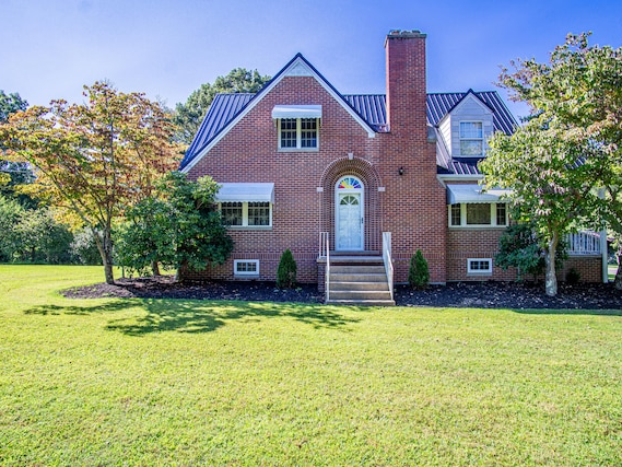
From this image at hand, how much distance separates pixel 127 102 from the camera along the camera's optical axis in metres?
11.6

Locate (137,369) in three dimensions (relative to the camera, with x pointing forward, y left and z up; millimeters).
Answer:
(5020, 2313, -1805)

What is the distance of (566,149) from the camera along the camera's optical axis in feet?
31.1

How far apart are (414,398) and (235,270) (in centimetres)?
989

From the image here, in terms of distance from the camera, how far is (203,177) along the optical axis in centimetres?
1208

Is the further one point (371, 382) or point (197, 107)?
point (197, 107)

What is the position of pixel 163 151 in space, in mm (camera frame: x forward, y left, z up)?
(13765, 5392, 3005)

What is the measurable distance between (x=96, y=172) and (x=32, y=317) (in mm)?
5354

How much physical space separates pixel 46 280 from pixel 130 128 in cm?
702

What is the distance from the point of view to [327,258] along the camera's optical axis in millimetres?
10954

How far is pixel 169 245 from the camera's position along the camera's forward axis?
1126 cm

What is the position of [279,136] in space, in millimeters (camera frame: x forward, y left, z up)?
(13305, 1119, 3467)

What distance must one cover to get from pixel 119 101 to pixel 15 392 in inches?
372

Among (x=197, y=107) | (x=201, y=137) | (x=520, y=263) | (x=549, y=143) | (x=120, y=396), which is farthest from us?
(x=197, y=107)

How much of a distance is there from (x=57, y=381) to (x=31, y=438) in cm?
128

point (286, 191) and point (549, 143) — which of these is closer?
point (549, 143)

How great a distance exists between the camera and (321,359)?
5467 mm

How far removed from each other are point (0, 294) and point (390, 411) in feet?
37.8

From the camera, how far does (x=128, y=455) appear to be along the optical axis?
128 inches

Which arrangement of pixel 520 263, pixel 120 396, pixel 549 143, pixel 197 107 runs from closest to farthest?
pixel 120 396 < pixel 549 143 < pixel 520 263 < pixel 197 107

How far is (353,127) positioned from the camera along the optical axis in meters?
13.2

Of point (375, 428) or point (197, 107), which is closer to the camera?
point (375, 428)

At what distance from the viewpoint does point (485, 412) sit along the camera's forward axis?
391 centimetres
